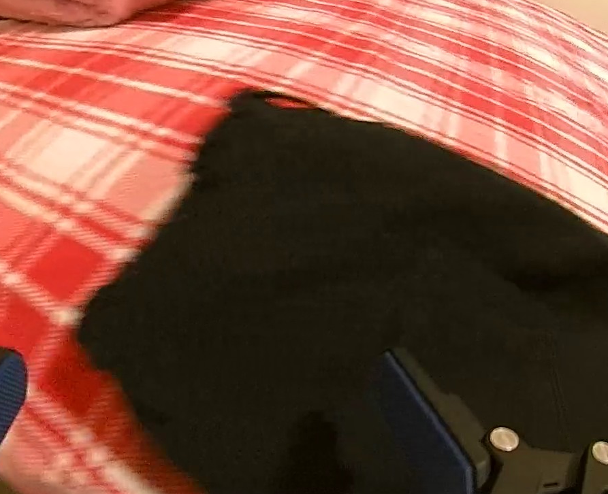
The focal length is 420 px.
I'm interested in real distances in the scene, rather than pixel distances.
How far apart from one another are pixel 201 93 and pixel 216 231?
153 millimetres

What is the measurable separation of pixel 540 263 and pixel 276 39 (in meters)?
0.298

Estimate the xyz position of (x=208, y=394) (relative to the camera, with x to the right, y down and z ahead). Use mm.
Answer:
(-29, 47, 124)

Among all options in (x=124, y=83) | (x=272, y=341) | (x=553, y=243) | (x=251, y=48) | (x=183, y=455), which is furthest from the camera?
(x=251, y=48)

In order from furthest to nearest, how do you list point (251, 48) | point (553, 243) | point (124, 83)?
point (251, 48) → point (124, 83) → point (553, 243)

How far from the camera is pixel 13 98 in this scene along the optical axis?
0.821 ft

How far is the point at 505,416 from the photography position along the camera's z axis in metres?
0.130

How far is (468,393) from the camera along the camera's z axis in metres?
0.133

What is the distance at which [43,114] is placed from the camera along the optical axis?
23.7 cm

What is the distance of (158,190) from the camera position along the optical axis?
20.1 cm

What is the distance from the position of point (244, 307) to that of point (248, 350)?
1.5cm

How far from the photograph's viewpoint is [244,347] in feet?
0.437

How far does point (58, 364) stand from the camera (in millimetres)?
148

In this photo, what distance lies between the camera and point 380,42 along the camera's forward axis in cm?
38.3

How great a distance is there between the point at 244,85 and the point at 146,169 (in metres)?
0.107

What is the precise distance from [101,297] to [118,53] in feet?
0.862

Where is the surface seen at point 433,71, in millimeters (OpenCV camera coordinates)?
(127, -156, 349)

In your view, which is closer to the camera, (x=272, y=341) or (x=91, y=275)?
(x=272, y=341)

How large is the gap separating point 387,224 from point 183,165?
0.387ft

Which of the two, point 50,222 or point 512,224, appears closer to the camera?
point 512,224

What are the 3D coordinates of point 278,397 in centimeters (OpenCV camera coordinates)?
(-0.6, 4.7, 12.7)

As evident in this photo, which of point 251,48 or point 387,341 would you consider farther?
point 251,48

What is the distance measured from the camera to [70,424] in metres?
0.137
